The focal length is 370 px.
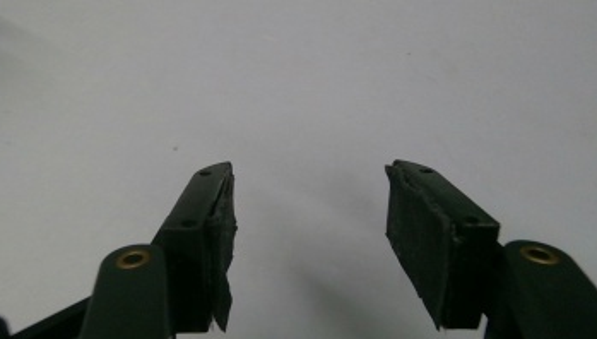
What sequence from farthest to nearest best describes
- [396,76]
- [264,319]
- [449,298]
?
1. [396,76]
2. [264,319]
3. [449,298]

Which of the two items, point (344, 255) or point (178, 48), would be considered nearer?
point (344, 255)

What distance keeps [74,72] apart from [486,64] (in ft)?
0.729

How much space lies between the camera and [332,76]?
0.644 ft

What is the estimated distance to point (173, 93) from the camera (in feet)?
0.610

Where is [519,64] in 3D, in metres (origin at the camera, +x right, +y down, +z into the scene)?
(0.120, -0.057, 0.207)

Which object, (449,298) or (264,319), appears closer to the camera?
(449,298)

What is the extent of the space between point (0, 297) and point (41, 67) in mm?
122

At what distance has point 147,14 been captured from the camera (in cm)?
21.7

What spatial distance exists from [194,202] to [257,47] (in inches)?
5.81

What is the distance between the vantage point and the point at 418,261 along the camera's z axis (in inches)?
3.30

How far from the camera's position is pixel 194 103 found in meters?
0.183

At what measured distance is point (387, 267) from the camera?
0.145 m

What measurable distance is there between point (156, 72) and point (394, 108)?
0.409 ft

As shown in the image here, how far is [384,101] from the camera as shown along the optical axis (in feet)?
0.618

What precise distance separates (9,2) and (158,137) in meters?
0.152

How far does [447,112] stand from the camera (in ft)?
0.611

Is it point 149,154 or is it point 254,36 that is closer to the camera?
point 149,154

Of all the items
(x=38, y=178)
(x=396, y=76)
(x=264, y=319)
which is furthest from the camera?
(x=396, y=76)

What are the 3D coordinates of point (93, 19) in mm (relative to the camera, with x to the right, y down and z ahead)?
(-122, -89, 213)

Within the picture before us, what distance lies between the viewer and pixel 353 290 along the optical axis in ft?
0.459

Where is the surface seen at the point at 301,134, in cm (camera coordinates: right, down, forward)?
(0.1, -1.7, 17.6)

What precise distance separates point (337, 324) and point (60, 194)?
0.126 metres
